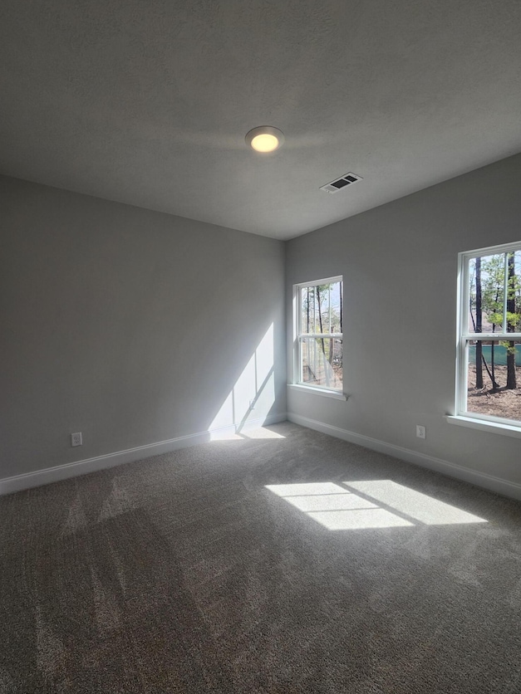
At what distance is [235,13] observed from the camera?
1.31 meters

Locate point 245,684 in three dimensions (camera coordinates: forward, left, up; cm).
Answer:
(118, 6, -127)

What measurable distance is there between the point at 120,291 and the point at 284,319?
7.41 ft

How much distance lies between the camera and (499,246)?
8.28 feet

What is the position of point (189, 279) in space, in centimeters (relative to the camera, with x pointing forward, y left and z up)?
(358, 81, 78)

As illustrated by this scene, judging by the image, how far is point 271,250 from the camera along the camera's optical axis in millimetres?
4345

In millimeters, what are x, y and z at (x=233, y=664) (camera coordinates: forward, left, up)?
(1246, 106, -1264)

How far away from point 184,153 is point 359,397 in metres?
2.96

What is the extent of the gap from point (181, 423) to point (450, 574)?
2725 millimetres

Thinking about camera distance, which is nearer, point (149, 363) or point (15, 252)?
point (15, 252)

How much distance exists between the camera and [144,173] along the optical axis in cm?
255

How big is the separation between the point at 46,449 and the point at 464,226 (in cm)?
415

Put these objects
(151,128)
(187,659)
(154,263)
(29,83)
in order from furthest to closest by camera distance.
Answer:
1. (154,263)
2. (151,128)
3. (29,83)
4. (187,659)

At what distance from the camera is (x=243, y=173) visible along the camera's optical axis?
258cm

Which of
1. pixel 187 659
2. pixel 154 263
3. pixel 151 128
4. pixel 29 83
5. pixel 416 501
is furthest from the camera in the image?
pixel 154 263

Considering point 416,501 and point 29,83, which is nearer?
point 29,83

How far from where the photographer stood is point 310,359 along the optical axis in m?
4.39

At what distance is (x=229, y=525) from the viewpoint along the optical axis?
2.15m

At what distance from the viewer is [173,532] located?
6.84ft

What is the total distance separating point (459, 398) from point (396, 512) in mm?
1235

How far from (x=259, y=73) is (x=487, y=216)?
2113 millimetres

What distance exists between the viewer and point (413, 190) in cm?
297

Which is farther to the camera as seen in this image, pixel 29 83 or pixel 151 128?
pixel 151 128
